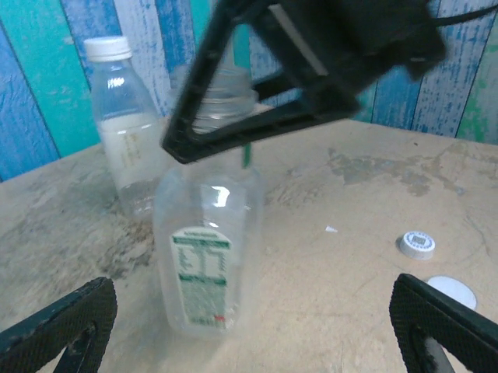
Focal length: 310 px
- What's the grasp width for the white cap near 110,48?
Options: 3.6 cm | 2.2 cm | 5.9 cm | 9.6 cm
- 2.2 cm
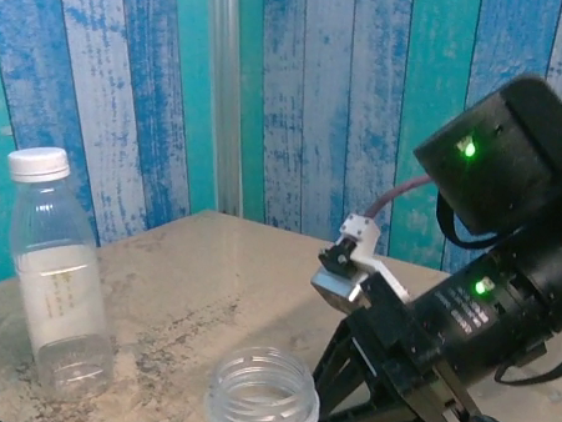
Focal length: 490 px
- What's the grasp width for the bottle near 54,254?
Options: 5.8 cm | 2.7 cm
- 5.8 cm
